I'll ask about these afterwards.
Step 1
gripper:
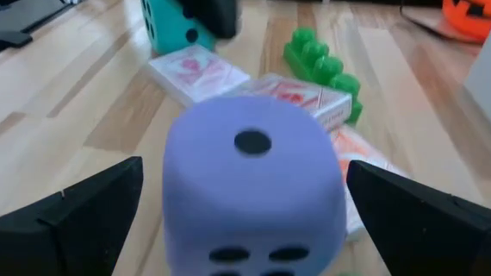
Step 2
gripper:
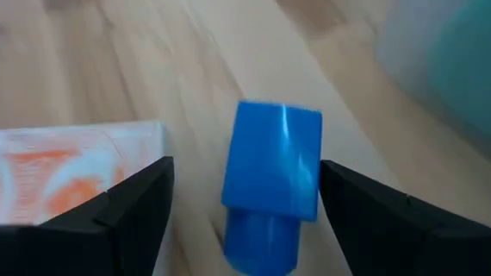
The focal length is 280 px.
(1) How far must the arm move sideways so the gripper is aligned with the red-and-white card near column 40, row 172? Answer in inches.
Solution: Left: 3.3 inches
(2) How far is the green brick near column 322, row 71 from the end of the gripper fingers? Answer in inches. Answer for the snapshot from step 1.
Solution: 7.3 inches
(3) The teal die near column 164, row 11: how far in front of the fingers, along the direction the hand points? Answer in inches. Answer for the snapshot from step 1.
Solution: 8.9 inches
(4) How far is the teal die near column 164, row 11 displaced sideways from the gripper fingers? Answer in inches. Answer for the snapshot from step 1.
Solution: Left: 2.8 inches
